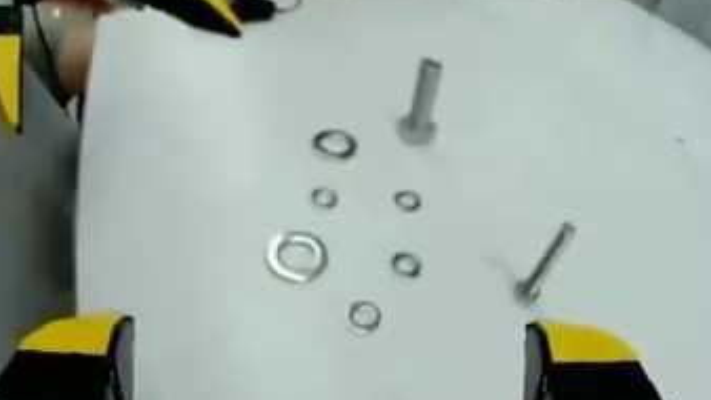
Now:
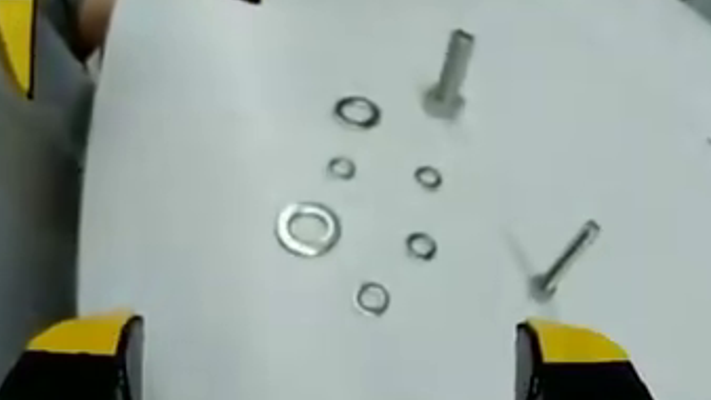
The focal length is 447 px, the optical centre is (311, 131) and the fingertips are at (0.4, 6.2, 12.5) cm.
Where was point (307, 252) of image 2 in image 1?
[297, 278]
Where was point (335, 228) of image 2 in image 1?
[322, 254]
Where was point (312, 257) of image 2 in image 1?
[302, 283]
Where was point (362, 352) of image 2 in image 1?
[356, 370]
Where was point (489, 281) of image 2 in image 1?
[476, 294]
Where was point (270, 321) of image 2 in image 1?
[265, 343]
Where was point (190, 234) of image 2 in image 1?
[182, 267]
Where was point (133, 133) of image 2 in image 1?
[121, 173]
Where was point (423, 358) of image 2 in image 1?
[417, 370]
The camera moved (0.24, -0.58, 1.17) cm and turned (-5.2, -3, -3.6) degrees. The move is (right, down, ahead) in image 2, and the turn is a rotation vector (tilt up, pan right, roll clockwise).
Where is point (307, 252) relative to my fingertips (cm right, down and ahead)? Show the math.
Match in image 1: (297, 278)
Lens distortion: too large to triangulate
Depth by eye ~ 23.5 cm
Right of the camera = (x - centre x) * depth / focal length = (307 - 311) * 23.5 / 447 = -0.2 cm
Down from the camera = (y - centre y) * depth / focal length = (252 - 131) * 23.5 / 447 = 6.4 cm
From the fingertips = (right, down, depth) - fingertips = (-0.2, 6.4, 23.5) - (0.4, 6.2, 12.5) = (-0.6, 0.2, 11.0) cm
Between the fingers? no
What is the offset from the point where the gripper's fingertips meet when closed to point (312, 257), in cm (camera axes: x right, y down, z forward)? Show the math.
Match in image 1: (302, 283)
Lens distortion: too large to triangulate
Depth by eye ~ 23.3 cm
Right of the camera = (x - centre x) * depth / focal length = (312 - 311) * 23.3 / 447 = 0.1 cm
Down from the camera = (y - centre y) * depth / focal length = (257 - 131) * 23.3 / 447 = 6.6 cm
From the fingertips = (right, down, depth) - fingertips = (0.1, 6.6, 23.3) - (0.4, 6.2, 12.5) = (-0.3, 0.4, 10.8) cm
Between the fingers? no
